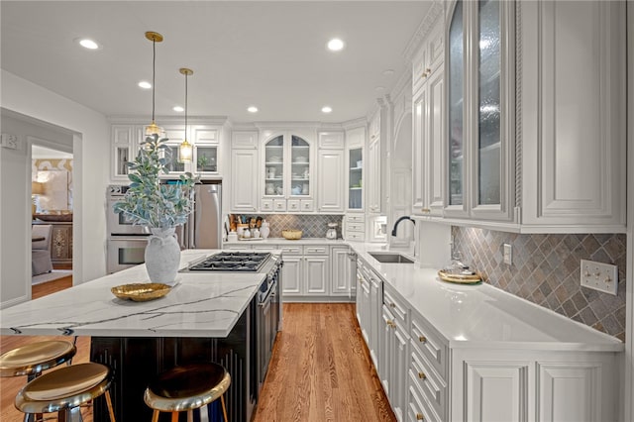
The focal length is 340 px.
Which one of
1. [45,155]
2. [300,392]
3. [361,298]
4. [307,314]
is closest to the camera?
[300,392]

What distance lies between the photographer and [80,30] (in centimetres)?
262

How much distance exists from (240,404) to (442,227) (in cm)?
189

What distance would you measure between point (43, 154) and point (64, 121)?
18.0ft

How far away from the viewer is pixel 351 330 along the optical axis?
3.85 metres

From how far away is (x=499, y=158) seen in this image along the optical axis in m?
1.39

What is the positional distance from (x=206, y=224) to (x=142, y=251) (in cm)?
100

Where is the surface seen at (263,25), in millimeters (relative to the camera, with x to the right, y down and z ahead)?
(-401, -1381, 2533)

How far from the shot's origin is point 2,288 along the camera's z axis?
14.6ft

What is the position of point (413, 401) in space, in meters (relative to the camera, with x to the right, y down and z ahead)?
(0.49, 0.96, 1.71)

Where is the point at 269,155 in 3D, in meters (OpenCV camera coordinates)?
(-0.74, -0.88, 5.36)

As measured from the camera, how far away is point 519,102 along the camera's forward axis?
1.26m

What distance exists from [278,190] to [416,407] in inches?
160

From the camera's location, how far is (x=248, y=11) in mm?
2363

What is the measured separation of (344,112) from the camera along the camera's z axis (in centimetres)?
470

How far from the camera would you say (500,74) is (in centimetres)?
137

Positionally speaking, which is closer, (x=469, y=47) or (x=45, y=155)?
(x=469, y=47)

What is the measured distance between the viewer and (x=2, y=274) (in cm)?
445

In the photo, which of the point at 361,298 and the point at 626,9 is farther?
the point at 361,298

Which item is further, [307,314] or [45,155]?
[45,155]

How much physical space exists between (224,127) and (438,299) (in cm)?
420

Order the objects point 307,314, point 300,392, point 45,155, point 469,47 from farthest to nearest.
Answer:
point 45,155
point 307,314
point 300,392
point 469,47

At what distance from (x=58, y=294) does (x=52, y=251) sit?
784cm
